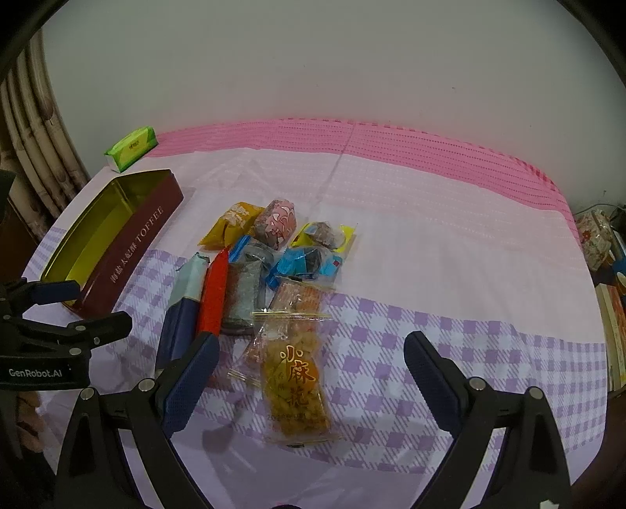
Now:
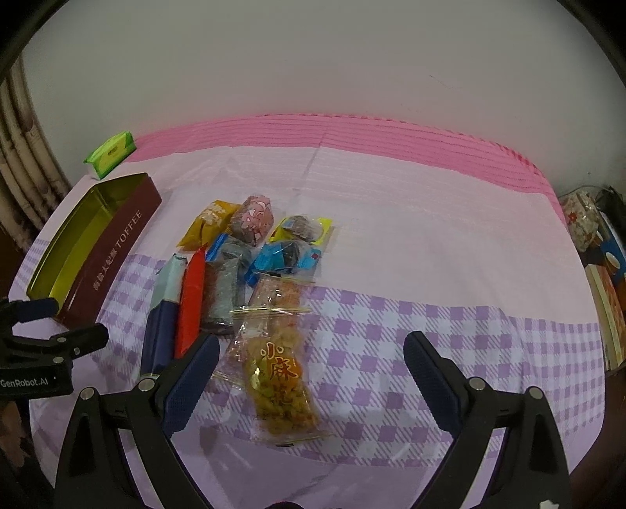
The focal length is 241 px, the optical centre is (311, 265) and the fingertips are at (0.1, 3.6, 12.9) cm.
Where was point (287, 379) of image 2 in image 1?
[304, 382]
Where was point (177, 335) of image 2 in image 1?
[197, 332]
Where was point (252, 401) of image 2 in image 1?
[267, 402]
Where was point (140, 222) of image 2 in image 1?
[161, 218]
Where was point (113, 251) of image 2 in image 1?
[133, 245]
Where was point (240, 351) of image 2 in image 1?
[259, 352]
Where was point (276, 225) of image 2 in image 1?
[299, 230]
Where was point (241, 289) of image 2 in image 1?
[262, 292]
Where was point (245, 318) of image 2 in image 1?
[265, 320]
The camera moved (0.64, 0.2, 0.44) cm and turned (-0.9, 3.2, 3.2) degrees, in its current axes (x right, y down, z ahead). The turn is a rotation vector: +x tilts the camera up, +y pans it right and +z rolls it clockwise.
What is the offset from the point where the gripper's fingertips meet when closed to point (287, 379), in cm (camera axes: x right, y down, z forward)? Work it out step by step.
In image 1: (304, 382)
Lens distortion: too large to triangulate
Depth ≈ 12.7 cm
Right of the camera ≈ -1.4 cm
Down from the camera ≈ 6.6 cm
From the fingertips = (right, down, depth) - fingertips = (-1.4, 6.6, 12.7) - (0.1, 3.6, 12.9) = (-1.5, 3.0, -0.2) cm
If I closed now, would that point be between the fingertips? no
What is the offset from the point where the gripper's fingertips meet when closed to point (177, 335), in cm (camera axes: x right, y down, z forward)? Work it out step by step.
In image 1: (197, 332)
Lens distortion: too large to triangulate
Depth ≈ 13.9 cm
Right of the camera ≈ -9.0 cm
Down from the camera ≈ 4.7 cm
From the fingertips = (right, down, depth) - fingertips = (-9.0, 4.7, 13.9) - (0.1, 3.6, 12.9) = (-9.1, 1.1, 1.0) cm
If I closed now, would that point be between the fingertips? no
